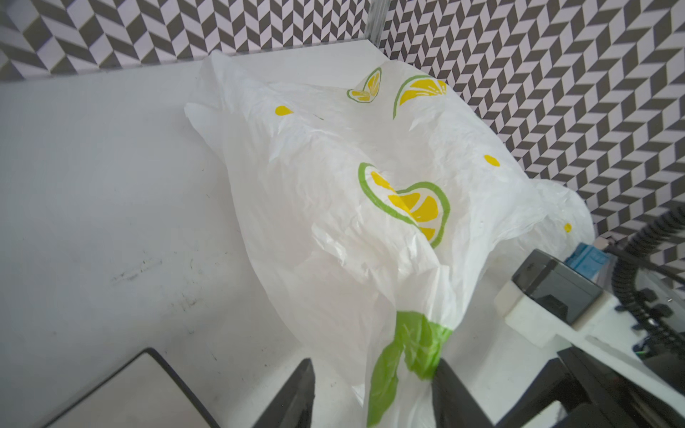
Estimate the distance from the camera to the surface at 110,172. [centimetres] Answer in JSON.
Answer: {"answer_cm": 26.1}
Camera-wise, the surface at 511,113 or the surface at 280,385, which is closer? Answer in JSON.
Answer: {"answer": "surface at 280,385"}
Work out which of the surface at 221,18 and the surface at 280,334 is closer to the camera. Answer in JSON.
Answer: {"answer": "surface at 280,334"}
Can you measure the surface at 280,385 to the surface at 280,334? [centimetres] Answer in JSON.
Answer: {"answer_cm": 4.1}
